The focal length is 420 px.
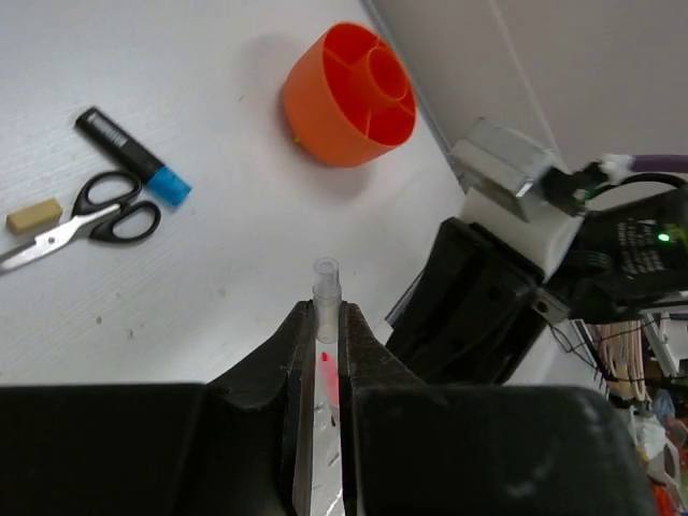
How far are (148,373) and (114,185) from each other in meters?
0.165

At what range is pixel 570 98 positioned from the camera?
2.098 ft

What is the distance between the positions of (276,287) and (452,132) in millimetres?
493

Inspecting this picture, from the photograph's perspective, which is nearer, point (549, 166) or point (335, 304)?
point (335, 304)

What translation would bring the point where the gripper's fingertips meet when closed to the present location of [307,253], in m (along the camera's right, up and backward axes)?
(-0.040, 0.029, -0.338)

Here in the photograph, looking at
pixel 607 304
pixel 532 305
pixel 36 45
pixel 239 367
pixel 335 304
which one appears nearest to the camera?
pixel 239 367

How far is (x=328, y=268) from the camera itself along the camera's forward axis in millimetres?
134

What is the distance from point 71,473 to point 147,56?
469 mm

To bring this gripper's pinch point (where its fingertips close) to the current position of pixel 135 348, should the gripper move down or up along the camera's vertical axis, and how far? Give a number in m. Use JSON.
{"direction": "down", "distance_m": 0.055}

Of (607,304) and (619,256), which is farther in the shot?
(607,304)

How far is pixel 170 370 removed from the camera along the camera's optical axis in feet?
1.196

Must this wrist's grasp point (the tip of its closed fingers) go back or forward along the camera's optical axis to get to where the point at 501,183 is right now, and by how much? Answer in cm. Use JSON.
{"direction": "forward", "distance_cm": 3.2}

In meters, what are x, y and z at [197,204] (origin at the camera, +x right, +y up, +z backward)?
(-0.147, 0.058, -0.411)

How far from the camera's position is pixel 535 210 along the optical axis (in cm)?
19.6

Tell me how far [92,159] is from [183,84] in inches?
4.99

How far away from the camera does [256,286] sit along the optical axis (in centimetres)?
43.6

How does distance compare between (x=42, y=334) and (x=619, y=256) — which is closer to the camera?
(x=619, y=256)

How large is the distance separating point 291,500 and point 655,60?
721mm

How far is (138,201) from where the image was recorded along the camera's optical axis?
374 mm

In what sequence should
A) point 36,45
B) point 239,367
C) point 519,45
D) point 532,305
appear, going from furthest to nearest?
1. point 519,45
2. point 36,45
3. point 532,305
4. point 239,367

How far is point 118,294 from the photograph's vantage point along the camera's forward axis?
35.0 centimetres

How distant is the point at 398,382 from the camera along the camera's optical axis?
78 mm

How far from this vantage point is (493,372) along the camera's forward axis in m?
0.239

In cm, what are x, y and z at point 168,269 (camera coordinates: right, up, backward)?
(-16.3, -0.5, -38.1)

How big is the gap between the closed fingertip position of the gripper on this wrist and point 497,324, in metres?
0.105

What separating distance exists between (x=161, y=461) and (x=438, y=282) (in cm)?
20.7

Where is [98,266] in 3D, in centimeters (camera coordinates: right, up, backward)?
(-20.5, -0.2, -34.4)
